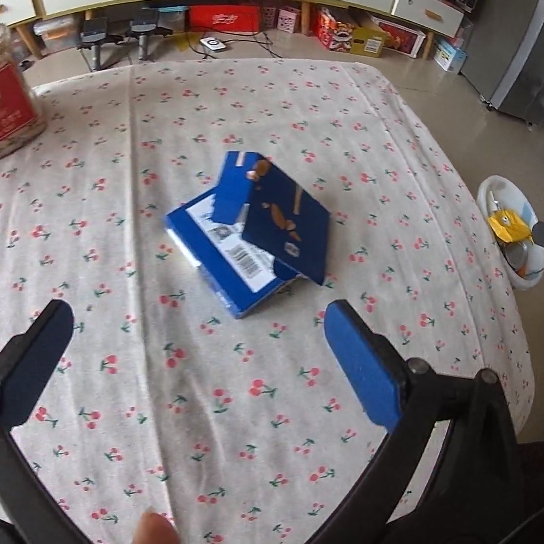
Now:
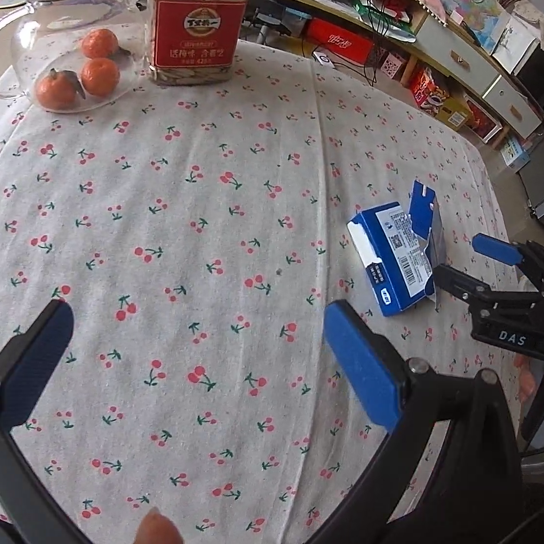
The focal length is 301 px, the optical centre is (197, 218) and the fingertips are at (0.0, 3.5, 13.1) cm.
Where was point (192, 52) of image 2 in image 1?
out of view
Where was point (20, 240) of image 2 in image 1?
out of view
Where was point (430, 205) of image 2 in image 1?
[249, 173]
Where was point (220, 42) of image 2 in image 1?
[11, 106]
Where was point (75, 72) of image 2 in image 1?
out of view
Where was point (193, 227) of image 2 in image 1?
[16, 287]
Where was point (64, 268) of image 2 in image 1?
out of view
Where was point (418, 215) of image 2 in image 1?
[229, 195]
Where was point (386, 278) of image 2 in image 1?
[212, 280]
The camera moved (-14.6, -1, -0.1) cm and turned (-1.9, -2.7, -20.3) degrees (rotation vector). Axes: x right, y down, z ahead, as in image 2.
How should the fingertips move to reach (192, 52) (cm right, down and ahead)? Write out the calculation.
Match in image 1: out of view, so can't triangulate
Depth by eye ≈ 25.5 cm
Right of the camera ≈ -0.5 cm
Down from the camera ≈ -15.8 cm
Offset = (right, down, depth) - fingertips = (-0.5, -15.8, 25.5) - (0.0, 3.5, 13.1) = (-0.5, -19.3, 12.4) cm
Is that point where the fingertips would close? no
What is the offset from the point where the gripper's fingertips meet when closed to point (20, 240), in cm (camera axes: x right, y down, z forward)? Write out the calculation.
Match in image 1: out of view, so can't triangulate
Depth by eye ≈ 19.7 cm
Right of the camera ≈ -13.3 cm
Down from the camera ≈ 1.6 cm
Offset = (right, down, depth) - fingertips = (-13.3, 1.6, 19.7) - (0.0, 3.5, 13.1) = (-13.3, -1.9, 6.6) cm
Is that point where the fingertips would close? no
